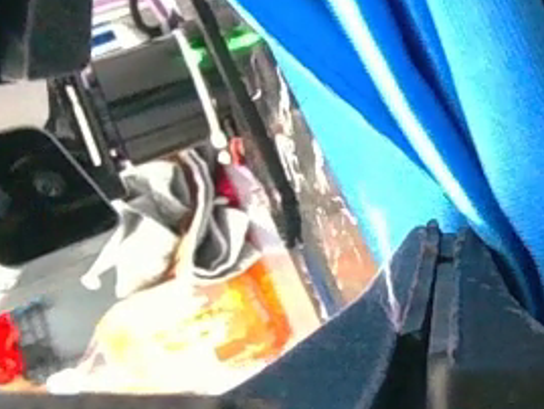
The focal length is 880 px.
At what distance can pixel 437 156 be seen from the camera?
0.391 ft

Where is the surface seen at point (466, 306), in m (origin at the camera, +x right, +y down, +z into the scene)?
(0.023, 0.012, 0.102)

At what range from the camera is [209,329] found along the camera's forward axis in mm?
825

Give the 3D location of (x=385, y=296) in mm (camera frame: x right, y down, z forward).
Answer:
(14, 11, 109)

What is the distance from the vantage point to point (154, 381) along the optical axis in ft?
2.73

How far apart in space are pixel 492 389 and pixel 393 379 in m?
0.05

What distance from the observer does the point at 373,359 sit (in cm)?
8.8

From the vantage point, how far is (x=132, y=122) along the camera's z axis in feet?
1.57

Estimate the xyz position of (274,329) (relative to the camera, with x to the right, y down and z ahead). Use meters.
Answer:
(0.006, 0.114, 0.839)

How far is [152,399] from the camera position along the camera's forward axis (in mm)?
36

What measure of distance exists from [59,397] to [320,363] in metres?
0.05

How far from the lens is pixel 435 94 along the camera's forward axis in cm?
12.1

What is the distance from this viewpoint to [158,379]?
83.3 centimetres

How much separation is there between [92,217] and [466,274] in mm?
167

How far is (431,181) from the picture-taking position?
136mm
